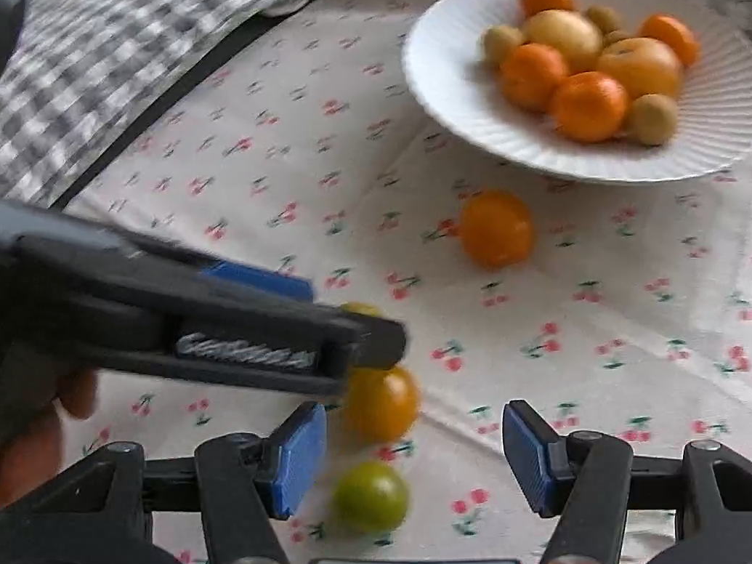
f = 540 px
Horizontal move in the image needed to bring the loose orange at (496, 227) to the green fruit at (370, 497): left.
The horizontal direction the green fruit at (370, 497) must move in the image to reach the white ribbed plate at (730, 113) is right.
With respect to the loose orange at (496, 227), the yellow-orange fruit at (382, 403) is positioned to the left in the frame.
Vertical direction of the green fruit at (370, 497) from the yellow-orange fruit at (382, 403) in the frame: down
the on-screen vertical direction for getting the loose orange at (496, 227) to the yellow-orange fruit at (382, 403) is down
